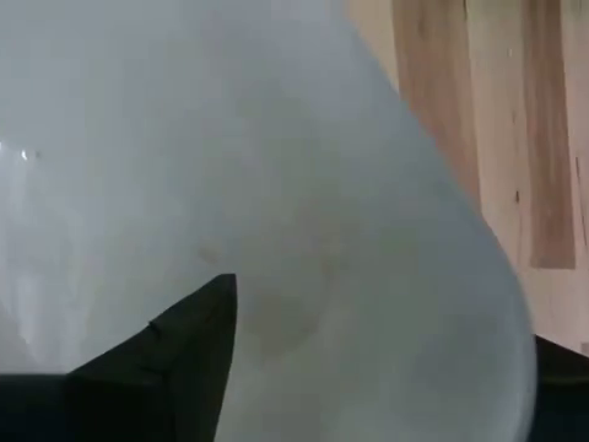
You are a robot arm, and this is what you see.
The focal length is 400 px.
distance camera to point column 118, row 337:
0.17 m.
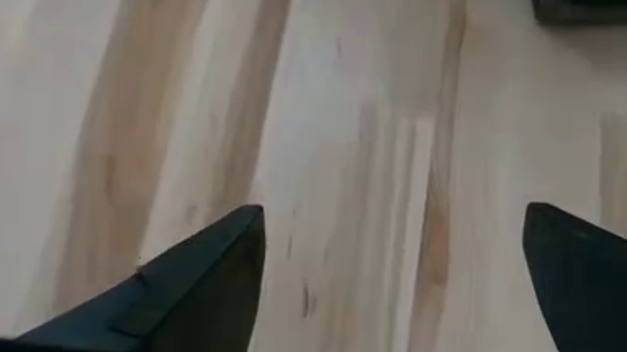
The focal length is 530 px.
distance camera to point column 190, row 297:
0.07 m.
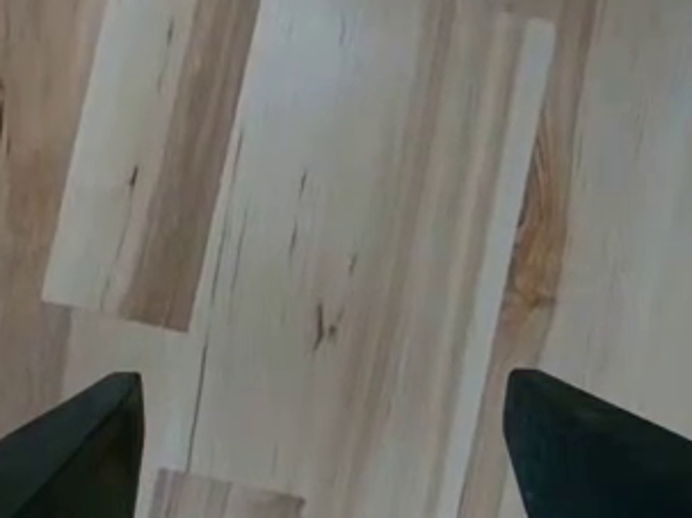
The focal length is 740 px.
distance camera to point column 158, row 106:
0.21 m.
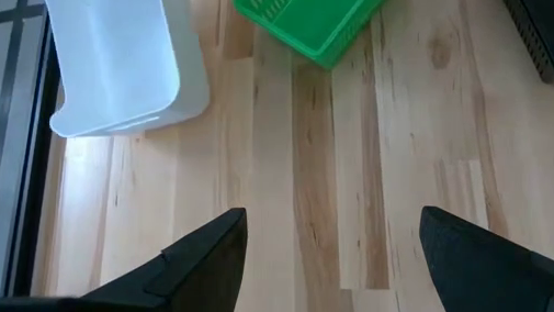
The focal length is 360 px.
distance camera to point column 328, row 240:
0.34 m.
